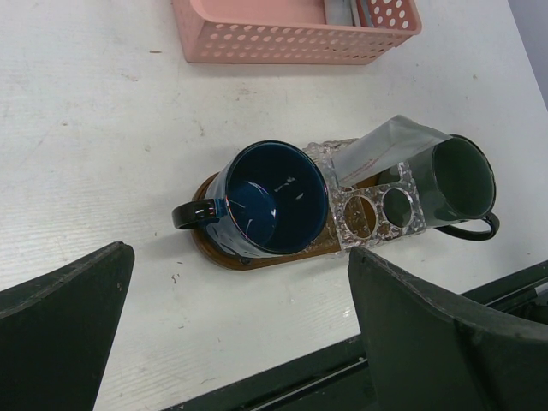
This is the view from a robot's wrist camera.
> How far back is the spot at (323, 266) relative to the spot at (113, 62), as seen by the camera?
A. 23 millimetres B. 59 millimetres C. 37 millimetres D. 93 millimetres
B.
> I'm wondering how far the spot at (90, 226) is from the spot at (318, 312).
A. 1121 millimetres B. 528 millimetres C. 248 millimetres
C.
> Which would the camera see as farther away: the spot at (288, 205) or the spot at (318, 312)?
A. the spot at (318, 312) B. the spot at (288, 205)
A.
